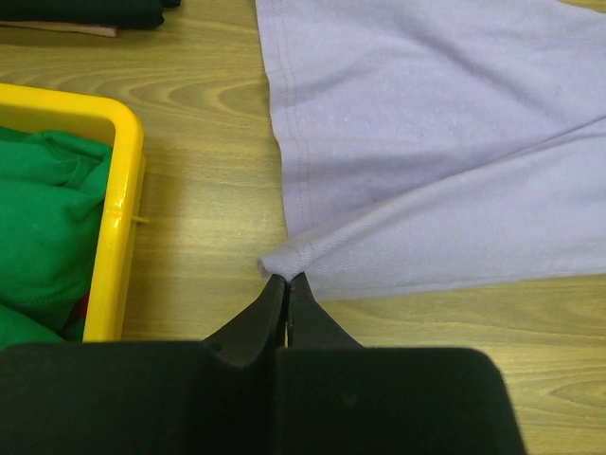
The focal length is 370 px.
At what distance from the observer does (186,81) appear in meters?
0.27

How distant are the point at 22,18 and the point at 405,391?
31.3 centimetres

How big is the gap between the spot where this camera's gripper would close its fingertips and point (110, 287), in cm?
10.9

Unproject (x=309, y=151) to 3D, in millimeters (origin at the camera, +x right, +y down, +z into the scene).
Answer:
(3, -57, 262)

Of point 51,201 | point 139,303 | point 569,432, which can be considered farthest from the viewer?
point 569,432

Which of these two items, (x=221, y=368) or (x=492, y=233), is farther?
(x=492, y=233)

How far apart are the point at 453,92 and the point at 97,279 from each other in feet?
0.89

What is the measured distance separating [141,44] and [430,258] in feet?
0.84

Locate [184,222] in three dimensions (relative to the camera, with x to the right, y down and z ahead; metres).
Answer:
(-0.086, -0.007, 0.263)

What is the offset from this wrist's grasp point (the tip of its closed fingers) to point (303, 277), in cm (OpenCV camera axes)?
(0.6, -0.2, -1.3)

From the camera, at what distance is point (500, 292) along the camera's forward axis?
28.2 centimetres

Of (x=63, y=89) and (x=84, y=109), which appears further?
(x=63, y=89)

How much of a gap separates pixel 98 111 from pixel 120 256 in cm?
8.1

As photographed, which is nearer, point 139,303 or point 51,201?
point 51,201

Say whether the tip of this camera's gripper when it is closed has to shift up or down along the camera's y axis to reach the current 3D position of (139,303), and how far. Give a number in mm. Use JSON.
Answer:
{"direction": "down", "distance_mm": 31}

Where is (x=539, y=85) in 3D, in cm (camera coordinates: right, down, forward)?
(17.9, -11.2, 28.1)

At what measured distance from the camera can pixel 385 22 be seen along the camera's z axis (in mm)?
276

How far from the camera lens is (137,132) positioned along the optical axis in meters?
0.20

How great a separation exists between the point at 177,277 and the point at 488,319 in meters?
0.23

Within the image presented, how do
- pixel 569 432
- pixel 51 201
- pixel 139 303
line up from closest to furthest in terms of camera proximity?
pixel 51 201, pixel 139 303, pixel 569 432

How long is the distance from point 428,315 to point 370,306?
45mm

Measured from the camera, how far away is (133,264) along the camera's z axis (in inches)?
10.18

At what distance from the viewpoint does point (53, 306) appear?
0.21 meters

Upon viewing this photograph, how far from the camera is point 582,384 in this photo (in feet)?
0.93

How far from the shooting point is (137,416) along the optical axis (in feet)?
0.10

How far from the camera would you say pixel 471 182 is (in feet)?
0.85

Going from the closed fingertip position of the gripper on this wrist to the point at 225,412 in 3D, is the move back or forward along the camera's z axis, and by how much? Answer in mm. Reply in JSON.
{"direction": "back", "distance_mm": 101}
